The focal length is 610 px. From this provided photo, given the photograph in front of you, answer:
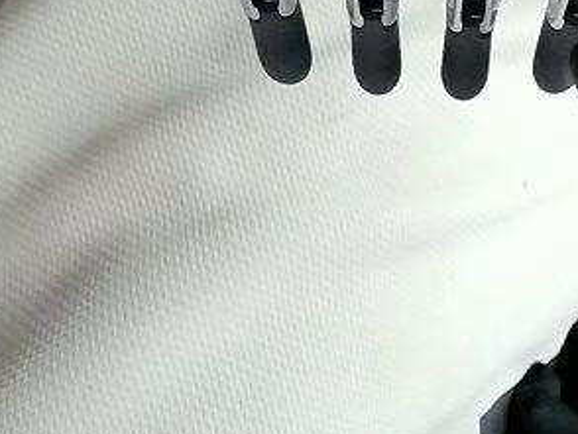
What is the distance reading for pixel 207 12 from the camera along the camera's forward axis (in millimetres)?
284

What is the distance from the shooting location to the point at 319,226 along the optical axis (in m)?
0.27

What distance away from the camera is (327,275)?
0.27 meters

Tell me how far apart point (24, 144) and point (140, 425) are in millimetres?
129

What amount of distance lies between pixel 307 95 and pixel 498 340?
0.18m

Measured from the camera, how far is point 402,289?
0.29 meters

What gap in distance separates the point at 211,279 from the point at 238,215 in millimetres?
28

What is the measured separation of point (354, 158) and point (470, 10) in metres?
0.13

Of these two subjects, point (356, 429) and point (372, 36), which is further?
point (356, 429)

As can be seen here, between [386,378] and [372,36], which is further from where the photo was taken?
[386,378]

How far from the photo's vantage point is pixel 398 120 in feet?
0.91

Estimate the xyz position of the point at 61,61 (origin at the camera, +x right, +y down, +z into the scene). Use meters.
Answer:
(-0.095, -0.066, 0.296)

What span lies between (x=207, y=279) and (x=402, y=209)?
0.09m

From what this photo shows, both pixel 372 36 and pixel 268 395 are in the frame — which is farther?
pixel 268 395

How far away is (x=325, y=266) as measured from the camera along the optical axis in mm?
271

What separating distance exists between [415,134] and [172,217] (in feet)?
0.37

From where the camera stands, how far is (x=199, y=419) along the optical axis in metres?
0.26

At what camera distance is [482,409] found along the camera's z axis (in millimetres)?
339

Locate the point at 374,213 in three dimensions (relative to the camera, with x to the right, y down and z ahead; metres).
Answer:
(0.039, -0.001, 0.277)

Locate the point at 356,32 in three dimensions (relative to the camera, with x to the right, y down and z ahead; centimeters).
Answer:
(1.8, -4.8, 16.3)

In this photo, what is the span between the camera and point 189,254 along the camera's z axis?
0.26 m
